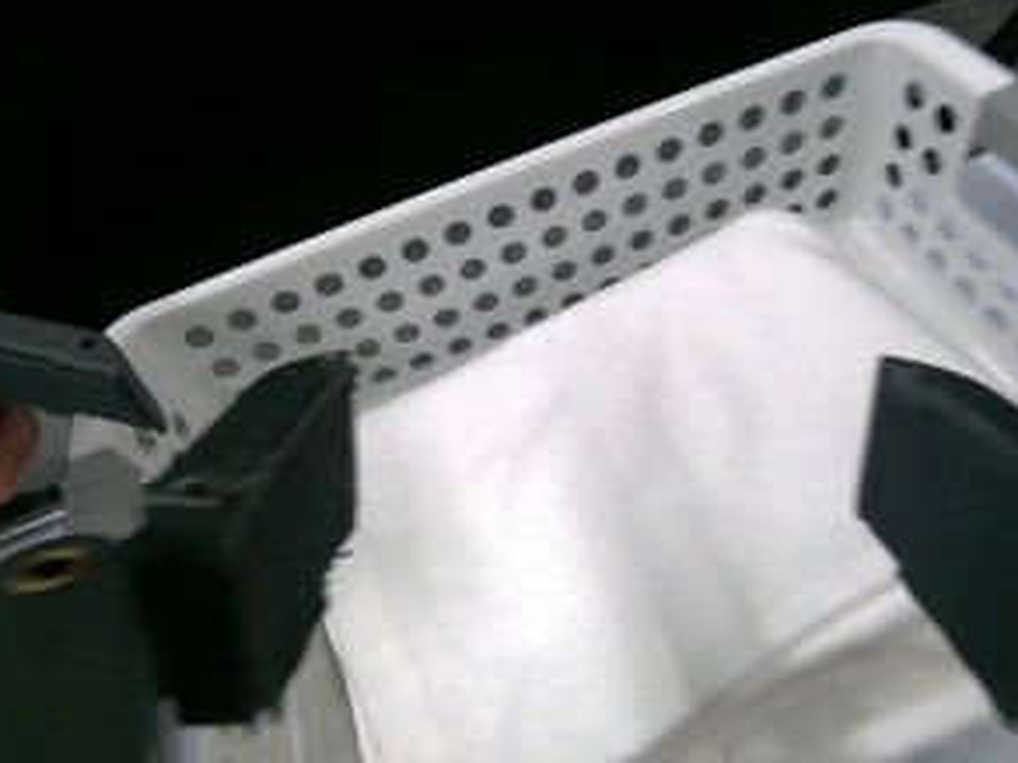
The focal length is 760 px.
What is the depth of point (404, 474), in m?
0.233
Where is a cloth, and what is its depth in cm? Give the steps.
Location: (634, 432)
Endpoints: (344, 663), (951, 351)
Apparent size = sqrt((951 - 344)^2 + (663 - 351)^2) = 682 px
Real size: about 17.9 cm
Depth = focal length * real size / apparent size = 760 * 17.9 / 682 = 19.9 cm
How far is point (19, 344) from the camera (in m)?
0.152
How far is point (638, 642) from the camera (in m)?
0.181
